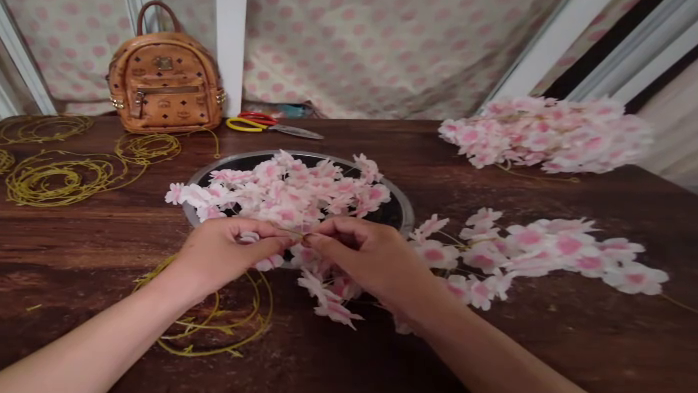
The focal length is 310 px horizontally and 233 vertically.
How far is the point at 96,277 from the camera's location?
0.25 m

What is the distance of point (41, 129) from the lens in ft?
1.48

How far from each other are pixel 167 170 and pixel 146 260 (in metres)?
0.22

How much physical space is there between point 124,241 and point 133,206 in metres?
0.08

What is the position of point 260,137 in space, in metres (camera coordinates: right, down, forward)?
(-0.171, -0.159, 0.612)

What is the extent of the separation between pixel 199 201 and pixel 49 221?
0.20 m

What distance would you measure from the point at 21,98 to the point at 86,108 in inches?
5.64

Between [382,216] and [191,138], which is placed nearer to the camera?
[382,216]

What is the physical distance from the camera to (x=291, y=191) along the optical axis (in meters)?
0.38

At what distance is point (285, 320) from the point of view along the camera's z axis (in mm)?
286

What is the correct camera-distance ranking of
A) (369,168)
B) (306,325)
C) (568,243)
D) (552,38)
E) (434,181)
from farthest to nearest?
1. (552,38)
2. (434,181)
3. (369,168)
4. (568,243)
5. (306,325)

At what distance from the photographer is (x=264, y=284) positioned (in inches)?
12.13

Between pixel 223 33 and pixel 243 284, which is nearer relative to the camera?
pixel 243 284

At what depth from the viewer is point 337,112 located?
888 millimetres

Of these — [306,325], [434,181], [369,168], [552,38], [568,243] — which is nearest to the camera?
[306,325]

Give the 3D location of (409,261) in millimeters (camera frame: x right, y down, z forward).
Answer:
(41, 66, 270)

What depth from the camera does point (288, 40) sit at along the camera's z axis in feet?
2.20

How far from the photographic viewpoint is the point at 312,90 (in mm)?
800

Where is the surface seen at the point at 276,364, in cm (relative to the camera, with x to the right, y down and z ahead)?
(-5.7, 18.4, 25.1)

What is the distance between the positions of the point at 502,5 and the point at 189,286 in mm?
855

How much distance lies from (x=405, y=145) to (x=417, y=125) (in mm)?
141

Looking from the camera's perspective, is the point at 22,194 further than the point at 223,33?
No

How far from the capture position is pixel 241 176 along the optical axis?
404 mm
